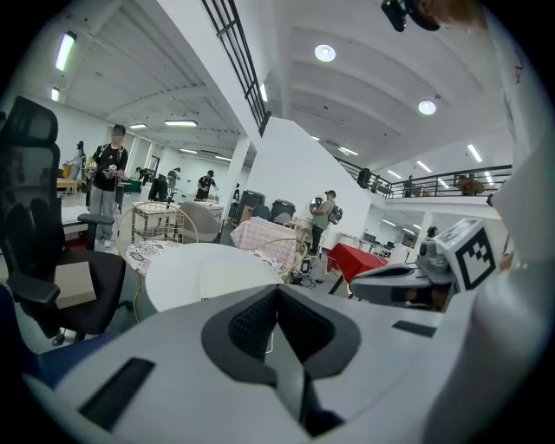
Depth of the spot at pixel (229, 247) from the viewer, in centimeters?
68 centimetres, roughly.
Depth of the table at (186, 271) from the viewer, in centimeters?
38 centimetres, roughly.
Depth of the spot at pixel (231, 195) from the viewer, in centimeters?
317 centimetres, roughly.
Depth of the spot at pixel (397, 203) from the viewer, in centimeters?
436 centimetres, roughly.
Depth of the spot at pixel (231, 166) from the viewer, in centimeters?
301 centimetres, roughly.
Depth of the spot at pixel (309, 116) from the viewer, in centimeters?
537 centimetres, roughly.
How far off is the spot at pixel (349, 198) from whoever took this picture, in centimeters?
376 centimetres or so.
